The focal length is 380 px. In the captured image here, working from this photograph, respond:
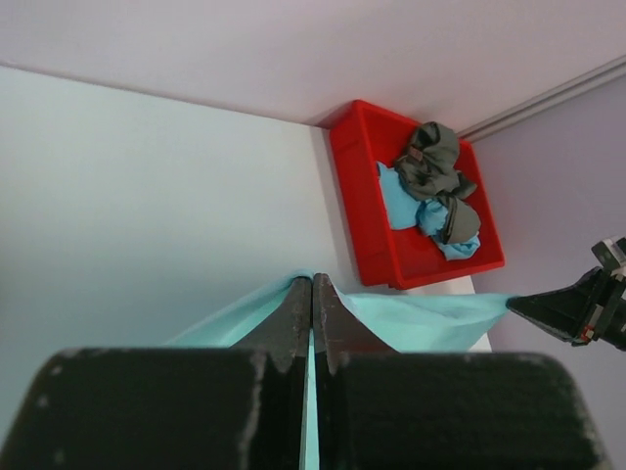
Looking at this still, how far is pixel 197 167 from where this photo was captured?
0.434 m

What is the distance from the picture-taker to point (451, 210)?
29.47 inches

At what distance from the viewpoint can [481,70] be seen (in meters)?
0.587

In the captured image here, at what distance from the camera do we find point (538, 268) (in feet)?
2.692

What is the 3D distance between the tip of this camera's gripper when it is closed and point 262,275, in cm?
31.8

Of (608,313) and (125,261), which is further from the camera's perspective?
(608,313)

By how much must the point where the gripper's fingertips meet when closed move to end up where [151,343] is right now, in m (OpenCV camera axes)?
(-0.150, 0.079, 0.200)

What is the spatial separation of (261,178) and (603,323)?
0.461 metres

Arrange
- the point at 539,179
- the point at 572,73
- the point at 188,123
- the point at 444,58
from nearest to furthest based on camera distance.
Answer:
the point at 188,123 < the point at 444,58 < the point at 572,73 < the point at 539,179

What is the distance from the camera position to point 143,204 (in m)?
0.378

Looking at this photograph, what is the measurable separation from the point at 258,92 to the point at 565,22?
416mm

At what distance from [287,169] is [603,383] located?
764 mm

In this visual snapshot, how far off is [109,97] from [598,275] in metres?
0.604

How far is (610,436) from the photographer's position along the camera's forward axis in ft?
2.512

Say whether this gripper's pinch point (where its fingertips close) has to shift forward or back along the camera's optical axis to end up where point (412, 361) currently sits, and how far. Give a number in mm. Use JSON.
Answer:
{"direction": "back", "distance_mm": 115}

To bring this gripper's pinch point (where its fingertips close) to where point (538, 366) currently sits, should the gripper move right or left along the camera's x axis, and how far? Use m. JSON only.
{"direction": "right", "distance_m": 0.022}

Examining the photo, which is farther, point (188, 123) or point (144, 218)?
point (188, 123)

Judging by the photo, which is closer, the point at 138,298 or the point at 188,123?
the point at 138,298

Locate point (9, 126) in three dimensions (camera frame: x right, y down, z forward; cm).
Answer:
(-25.4, -9.2, 31.3)

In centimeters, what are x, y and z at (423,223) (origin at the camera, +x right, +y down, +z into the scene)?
(20.3, -2.7, 72.9)

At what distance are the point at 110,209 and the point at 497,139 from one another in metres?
0.802

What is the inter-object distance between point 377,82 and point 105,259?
0.411 meters

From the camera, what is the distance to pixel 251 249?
459mm

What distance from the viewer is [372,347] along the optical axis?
80 millimetres

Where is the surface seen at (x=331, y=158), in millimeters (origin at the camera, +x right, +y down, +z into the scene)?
(24, -129, 617)

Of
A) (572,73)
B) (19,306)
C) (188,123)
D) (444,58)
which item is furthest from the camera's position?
(572,73)

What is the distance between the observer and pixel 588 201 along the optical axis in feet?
2.461
